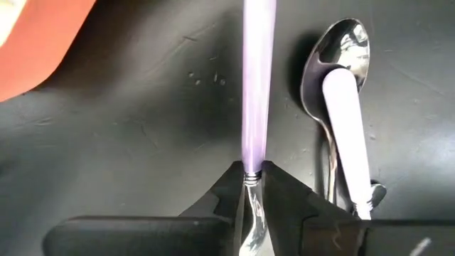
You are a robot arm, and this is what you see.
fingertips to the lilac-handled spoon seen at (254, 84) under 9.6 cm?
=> yep
